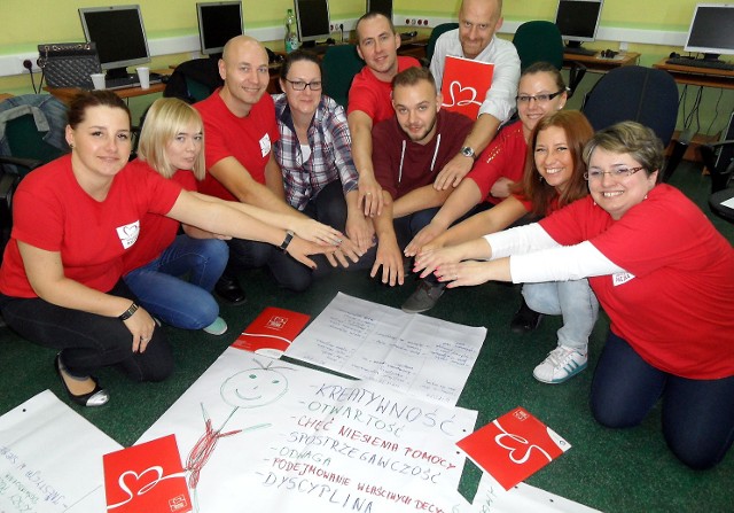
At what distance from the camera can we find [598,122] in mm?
2570

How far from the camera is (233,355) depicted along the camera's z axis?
1823 millimetres

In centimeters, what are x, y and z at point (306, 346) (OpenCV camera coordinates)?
(-23, 34, 188)

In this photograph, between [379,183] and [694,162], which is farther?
[694,162]

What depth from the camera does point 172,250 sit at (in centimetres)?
206

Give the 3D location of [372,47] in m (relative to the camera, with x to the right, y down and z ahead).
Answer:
(0.03, -1.09, 2.57)

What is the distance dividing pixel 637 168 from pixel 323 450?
1.18m

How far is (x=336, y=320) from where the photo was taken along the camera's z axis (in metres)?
2.04

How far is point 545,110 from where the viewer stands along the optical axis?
2.01m

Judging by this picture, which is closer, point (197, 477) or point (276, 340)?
point (197, 477)

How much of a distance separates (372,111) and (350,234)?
0.75 m

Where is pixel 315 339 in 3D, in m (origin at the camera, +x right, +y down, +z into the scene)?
(-0.20, 0.32, 1.92)

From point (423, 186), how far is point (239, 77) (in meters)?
0.94

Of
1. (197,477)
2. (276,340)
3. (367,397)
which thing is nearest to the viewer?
(197,477)

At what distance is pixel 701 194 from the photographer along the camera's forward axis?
3658mm

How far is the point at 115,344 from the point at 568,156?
164 cm

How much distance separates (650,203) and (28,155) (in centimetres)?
266

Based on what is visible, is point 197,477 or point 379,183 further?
point 379,183

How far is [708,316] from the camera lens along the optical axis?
4.68 feet

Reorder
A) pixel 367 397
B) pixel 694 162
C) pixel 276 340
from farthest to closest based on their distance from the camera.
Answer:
pixel 694 162 > pixel 276 340 > pixel 367 397

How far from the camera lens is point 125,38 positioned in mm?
3543

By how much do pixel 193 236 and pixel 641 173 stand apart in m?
1.66

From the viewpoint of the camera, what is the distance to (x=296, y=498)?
129cm
